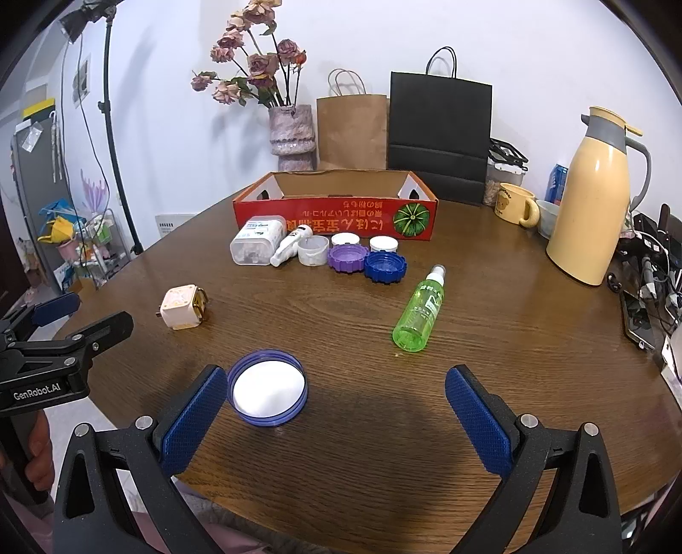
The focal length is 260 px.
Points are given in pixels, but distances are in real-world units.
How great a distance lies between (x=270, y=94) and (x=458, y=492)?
33.15 inches

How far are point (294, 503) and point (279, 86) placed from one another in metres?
0.897

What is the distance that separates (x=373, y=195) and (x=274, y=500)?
590mm

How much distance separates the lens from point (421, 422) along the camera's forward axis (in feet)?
0.575

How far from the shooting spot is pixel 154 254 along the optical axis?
1.353 ft

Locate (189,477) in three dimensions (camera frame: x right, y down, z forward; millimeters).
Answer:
(-110, 140, 133)

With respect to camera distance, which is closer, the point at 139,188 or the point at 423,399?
the point at 423,399

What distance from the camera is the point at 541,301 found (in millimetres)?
278

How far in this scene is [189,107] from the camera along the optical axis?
2.347 ft

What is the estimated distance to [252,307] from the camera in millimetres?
287

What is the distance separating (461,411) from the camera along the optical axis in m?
0.087

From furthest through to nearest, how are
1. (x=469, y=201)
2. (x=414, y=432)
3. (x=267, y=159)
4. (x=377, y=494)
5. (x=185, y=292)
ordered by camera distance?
1. (x=267, y=159)
2. (x=469, y=201)
3. (x=185, y=292)
4. (x=414, y=432)
5. (x=377, y=494)

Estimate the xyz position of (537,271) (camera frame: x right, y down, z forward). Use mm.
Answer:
(326, -29, 336)

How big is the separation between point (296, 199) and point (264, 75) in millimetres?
395

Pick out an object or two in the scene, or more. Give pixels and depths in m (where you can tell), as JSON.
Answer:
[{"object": "yellow thermos jug", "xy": [597, 200]}, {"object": "cream plug adapter", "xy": [183, 307], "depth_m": 0.244}, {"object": "yellow mug", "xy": [514, 208], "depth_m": 0.475}, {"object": "blue-rimmed round lid", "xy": [267, 387], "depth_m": 0.201}, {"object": "green spray bottle", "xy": [421, 309], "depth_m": 0.232}, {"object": "open red cardboard box", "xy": [337, 209], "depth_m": 0.383}]

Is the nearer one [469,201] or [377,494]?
[377,494]

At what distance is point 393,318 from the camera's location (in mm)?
268

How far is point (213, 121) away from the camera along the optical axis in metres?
0.739
